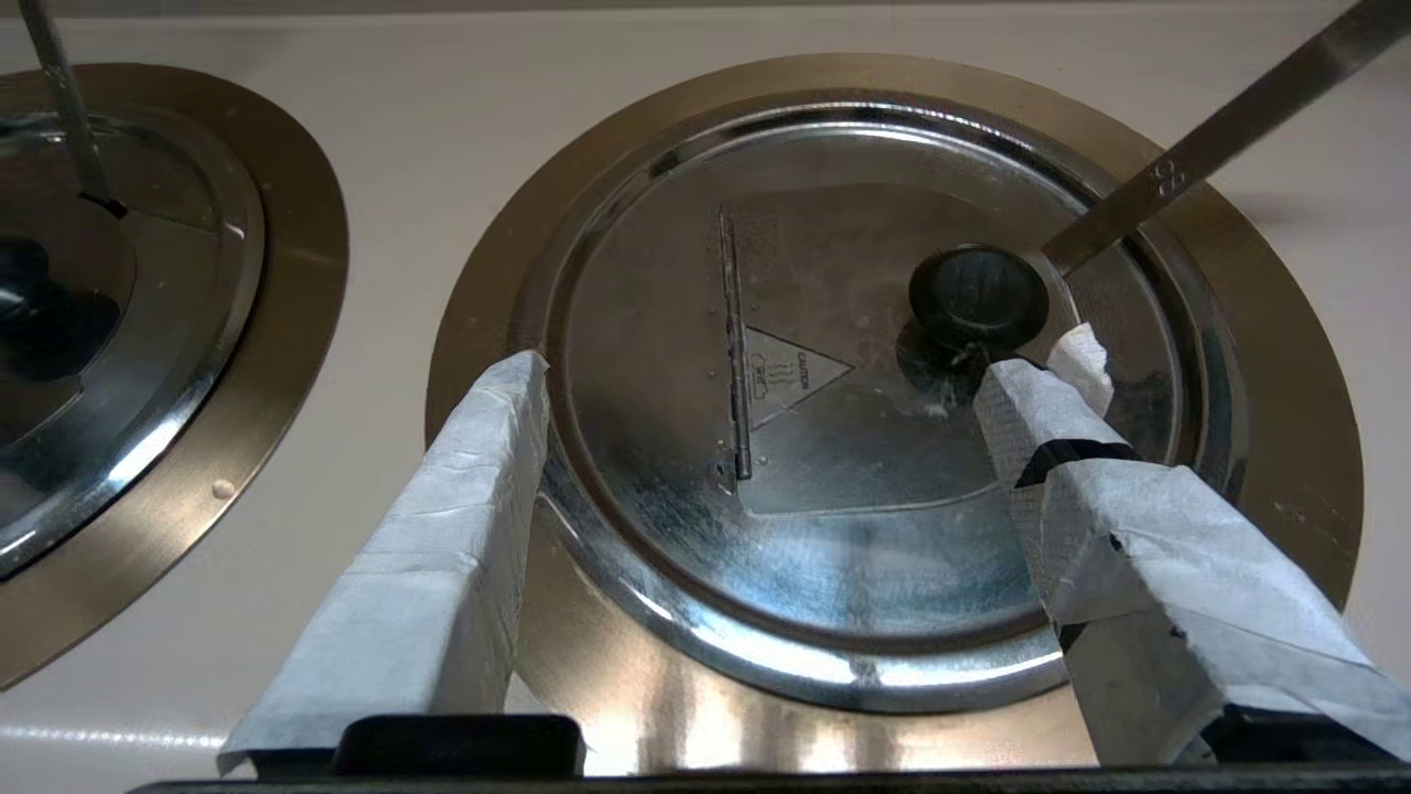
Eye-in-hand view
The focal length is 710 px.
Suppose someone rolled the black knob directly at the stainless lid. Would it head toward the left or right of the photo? Left
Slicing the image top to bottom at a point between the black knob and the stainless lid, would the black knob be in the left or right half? Right
